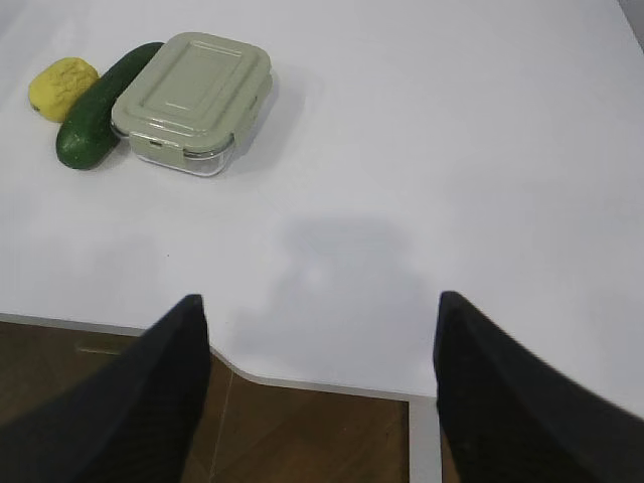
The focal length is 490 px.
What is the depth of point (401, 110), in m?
0.49
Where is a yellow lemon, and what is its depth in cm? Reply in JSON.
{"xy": [63, 85], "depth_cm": 43.2}
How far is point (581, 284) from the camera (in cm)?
38.5
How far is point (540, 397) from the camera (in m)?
0.08
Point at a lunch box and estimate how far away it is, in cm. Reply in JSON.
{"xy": [193, 99], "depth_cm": 39.7}
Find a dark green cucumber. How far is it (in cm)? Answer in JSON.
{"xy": [102, 106], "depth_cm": 41.5}
